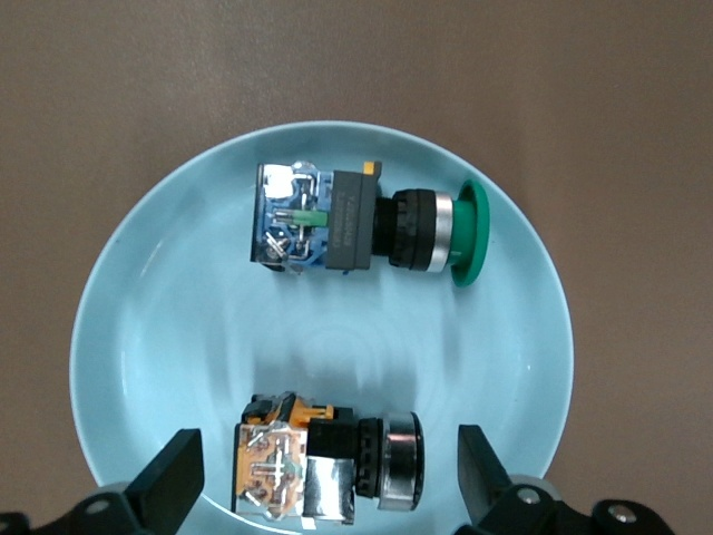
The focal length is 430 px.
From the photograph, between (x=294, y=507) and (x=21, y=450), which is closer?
(x=294, y=507)

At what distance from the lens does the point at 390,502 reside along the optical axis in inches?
6.14

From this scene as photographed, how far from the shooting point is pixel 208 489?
0.579 ft

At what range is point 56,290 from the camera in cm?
16.7

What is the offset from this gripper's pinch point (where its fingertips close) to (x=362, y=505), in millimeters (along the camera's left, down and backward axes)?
(-11, 37, -19)

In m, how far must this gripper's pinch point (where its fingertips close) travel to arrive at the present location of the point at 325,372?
0.03

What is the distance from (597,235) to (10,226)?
23.6cm

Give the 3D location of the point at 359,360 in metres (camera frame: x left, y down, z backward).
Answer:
(0.000, 0.036, -0.177)

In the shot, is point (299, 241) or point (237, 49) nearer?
point (299, 241)

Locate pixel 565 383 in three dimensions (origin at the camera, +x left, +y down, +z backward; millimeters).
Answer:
(-80, 43, -166)

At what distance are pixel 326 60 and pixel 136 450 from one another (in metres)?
0.17

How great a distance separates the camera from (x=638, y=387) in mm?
190

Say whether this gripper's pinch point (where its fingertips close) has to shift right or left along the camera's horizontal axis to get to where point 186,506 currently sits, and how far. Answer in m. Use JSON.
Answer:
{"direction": "left", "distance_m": 0.045}

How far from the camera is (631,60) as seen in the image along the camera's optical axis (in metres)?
0.18

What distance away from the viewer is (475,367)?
180 mm

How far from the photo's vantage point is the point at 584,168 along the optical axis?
17.9 centimetres

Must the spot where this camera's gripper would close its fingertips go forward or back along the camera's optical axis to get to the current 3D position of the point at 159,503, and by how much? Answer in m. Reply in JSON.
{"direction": "back", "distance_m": 0.045}

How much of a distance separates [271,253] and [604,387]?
0.15 m

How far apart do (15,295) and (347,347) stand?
0.430 feet

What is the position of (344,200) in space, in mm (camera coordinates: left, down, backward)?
(5, -24, -144)

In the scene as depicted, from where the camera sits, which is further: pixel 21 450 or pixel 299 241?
pixel 21 450

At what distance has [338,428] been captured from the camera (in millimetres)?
156

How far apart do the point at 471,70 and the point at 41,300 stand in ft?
0.63

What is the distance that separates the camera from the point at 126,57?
6.38 inches

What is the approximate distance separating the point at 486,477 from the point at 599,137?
0.14 meters
